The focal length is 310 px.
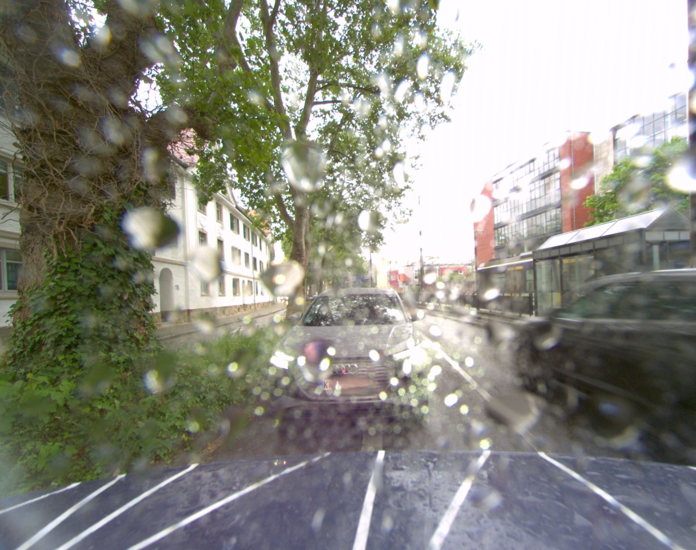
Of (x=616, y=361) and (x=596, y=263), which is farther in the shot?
(x=596, y=263)

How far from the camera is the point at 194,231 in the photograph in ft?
74.3

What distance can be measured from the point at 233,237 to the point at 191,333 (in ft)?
52.5

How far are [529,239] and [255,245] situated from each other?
3366cm

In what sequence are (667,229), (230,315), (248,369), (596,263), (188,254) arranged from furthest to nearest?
(230,315) > (188,254) > (596,263) > (667,229) > (248,369)

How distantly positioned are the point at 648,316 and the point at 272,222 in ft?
66.1

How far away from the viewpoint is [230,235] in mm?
29785

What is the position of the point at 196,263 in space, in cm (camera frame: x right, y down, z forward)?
(-1006, -68, 2251)

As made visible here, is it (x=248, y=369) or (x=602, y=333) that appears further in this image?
(x=248, y=369)

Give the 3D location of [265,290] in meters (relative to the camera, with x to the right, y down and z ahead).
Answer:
(-11.00, 2.25, 43.94)

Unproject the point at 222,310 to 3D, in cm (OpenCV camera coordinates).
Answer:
(-985, 290, 2609)

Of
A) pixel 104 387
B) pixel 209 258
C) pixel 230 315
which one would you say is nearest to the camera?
pixel 104 387

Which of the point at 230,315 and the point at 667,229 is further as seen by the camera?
the point at 230,315

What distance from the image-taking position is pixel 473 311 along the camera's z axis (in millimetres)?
16626

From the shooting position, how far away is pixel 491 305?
14752mm

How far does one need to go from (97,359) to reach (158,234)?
1.59 meters

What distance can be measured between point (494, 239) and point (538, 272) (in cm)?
3690

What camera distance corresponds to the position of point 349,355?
334 centimetres

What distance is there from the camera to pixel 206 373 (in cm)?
570

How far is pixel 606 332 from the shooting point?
2.71 m

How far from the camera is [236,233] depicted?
3124 cm

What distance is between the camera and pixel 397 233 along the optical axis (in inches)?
760

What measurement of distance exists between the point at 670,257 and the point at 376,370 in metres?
8.68
